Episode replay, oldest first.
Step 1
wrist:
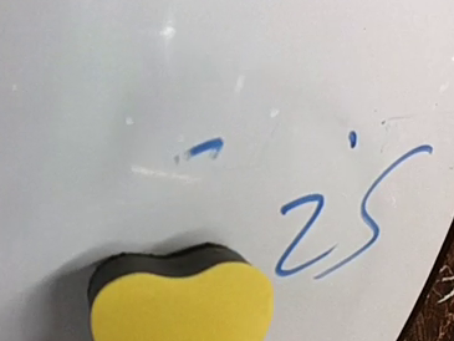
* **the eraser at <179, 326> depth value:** 0.082 m
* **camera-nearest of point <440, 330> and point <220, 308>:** point <220, 308>
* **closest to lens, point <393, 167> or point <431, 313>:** point <393, 167>
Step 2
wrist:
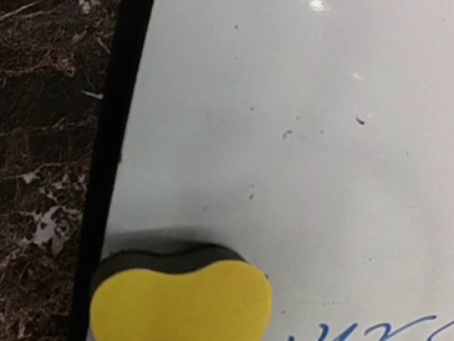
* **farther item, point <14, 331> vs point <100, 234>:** point <14, 331>
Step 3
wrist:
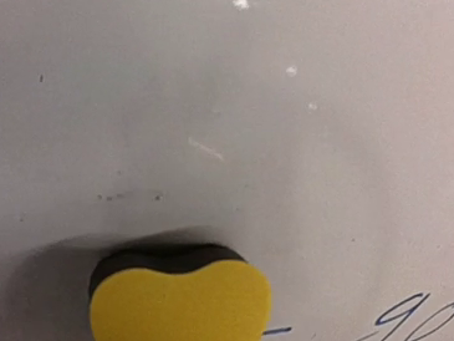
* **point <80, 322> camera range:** 0.104 m
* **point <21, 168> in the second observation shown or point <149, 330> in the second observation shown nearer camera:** point <149, 330> in the second observation shown
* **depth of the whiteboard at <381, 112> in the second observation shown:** 0.088 m
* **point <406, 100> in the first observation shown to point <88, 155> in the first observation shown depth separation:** 0.033 m
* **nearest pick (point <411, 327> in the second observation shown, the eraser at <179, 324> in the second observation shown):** the eraser at <179, 324> in the second observation shown
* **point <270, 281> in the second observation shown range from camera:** 0.114 m
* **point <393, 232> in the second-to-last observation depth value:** 0.108 m
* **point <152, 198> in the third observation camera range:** 0.088 m
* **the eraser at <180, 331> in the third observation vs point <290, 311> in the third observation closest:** the eraser at <180, 331> in the third observation
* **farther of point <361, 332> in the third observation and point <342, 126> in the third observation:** point <361, 332> in the third observation
